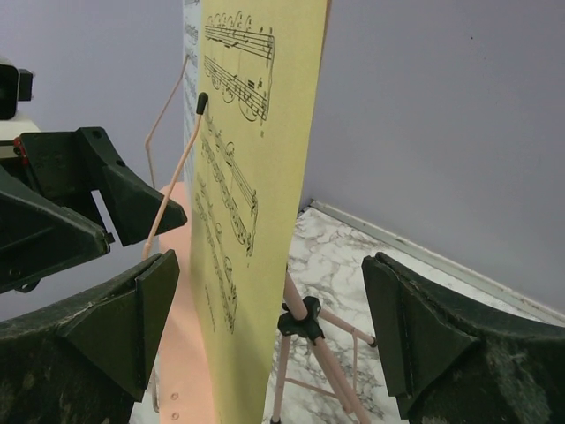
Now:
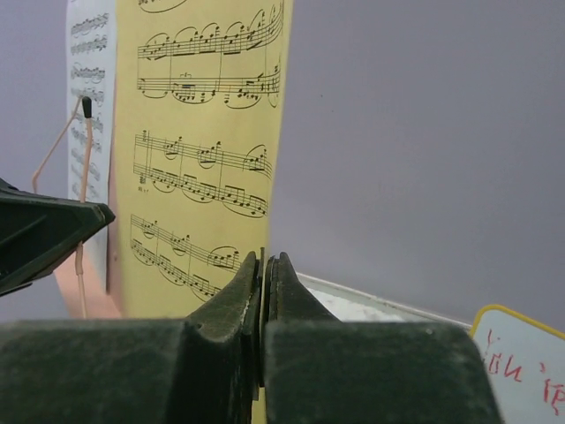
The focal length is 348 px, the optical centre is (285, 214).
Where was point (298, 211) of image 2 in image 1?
[425, 178]
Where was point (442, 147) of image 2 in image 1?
out of view
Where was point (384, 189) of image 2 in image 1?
[546, 163]
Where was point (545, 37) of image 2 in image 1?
out of view
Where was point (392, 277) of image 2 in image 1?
[538, 272]
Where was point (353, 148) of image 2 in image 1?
[508, 108]
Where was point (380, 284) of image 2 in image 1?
[519, 277]
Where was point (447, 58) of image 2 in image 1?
out of view
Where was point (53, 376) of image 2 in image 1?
on the gripper
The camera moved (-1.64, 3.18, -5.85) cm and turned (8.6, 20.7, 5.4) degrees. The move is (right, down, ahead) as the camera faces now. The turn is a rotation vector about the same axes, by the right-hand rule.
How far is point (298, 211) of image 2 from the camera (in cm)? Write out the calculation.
Same point in image 1: (425, 178)
Lens distortion: small
With the camera's turn undone = (425, 178) rotated by (-8.6, -20.7, -5.4) degrees = (291, 225)
Parallax in y = 225 - 211 = 14 px
Pixels from centre = 225 - 214 = 11 px
Depth = (focal length * move down - pixels from centre * move ahead) / parallax = (348 * 3.18 - 11 * (-5.85)) / 14 = (1106.64 - (-64.35)) / 14 = 1170.99 / 14 = 83.6 cm
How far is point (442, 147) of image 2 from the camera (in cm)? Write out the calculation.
Same point in image 1: out of view, so can't triangulate
Estimated depth ~ 56.7 cm
